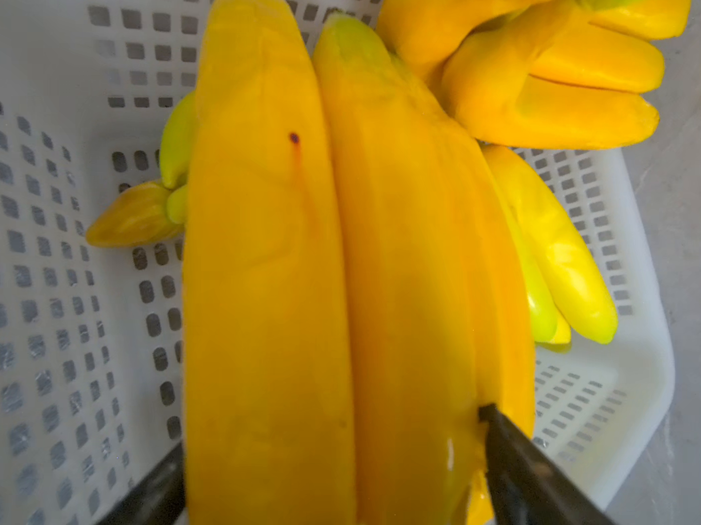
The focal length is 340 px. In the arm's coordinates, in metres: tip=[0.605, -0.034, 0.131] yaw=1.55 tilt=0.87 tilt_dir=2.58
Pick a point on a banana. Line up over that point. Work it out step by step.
Banana: pixel (297, 408)
Going straight down, the gripper lands at: (364, 427)
Offset right in the picture ≈ -0.027 m
Offset up in the picture ≈ 0.010 m
Picture right, in the arm's axes = (cos(yaw), sin(yaw)) = (cos(1.55), sin(1.55)) = (0.021, 1.000)
Picture up, in the arm's axes = (-sin(yaw), cos(yaw)) = (-1.000, 0.021)
Move = offset right · picture right + offset up · picture up = -0.027 · (0.021, 1.000) + 0.010 · (-1.000, 0.021) = (-0.011, -0.027) m
Goal = tip + move = (0.605, -0.034) + (-0.011, -0.027) = (0.594, -0.061) m
Length of the move = √((-0.011)² + (-0.027)²) = 0.029 m
Already lined up (within 0.02 m)? 0.029 ≥ 0.02, so no
